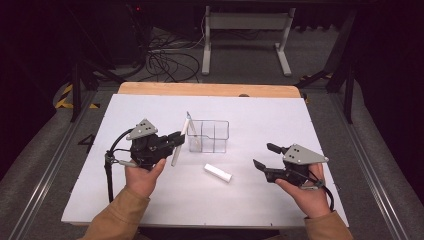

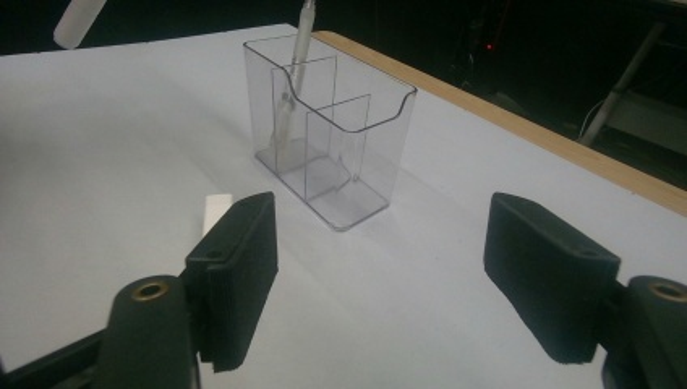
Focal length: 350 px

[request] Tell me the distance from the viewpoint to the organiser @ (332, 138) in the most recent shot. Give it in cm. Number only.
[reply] 21.9
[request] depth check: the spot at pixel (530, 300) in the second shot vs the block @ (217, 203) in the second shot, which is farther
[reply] block @ (217, 203) in the second shot
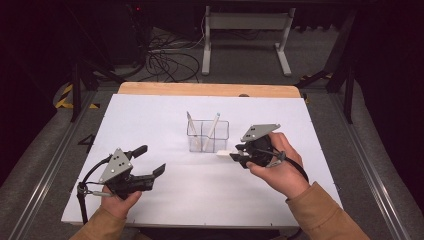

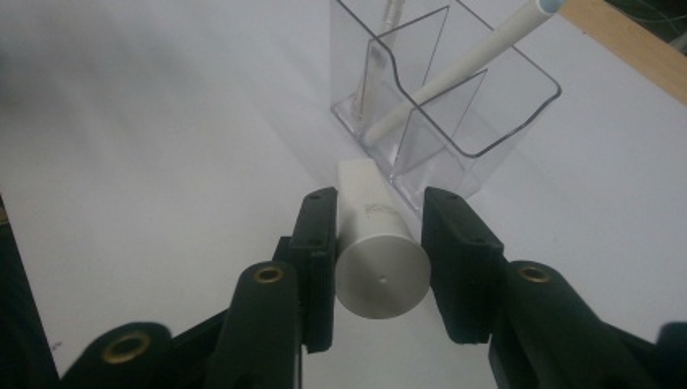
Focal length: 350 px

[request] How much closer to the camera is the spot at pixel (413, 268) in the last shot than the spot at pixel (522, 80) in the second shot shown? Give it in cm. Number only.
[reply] 181.2
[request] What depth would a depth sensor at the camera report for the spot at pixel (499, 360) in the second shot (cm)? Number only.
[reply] 19.9
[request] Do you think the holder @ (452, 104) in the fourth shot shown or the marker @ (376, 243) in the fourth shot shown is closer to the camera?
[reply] marker
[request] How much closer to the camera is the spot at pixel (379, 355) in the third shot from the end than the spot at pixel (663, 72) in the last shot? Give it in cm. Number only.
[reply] 16.4
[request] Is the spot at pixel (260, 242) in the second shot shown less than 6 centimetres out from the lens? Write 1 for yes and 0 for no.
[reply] 0
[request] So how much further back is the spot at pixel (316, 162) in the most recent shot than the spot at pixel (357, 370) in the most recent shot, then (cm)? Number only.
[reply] 6.3
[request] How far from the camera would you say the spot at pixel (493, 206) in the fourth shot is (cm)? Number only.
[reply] 25.8
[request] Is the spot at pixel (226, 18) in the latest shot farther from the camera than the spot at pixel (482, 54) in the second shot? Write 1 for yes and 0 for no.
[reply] 0
